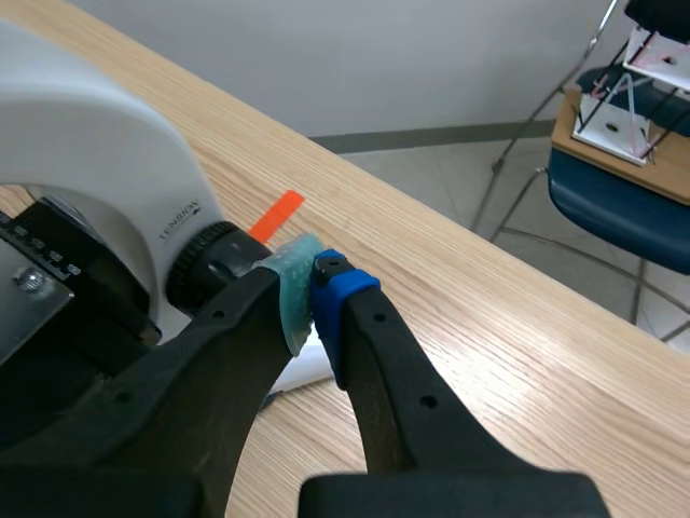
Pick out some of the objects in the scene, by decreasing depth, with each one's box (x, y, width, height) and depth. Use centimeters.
1. brown wooden board: [552, 90, 138, 115], 90.3 cm
2. blue chair: [489, 83, 201, 241], 85.9 cm
3. orange tape strip: [249, 190, 56, 53], 41.8 cm
4. white cylindrical object: [271, 327, 62, 66], 30.5 cm
5. white microscope: [0, 21, 331, 391], 18.3 cm

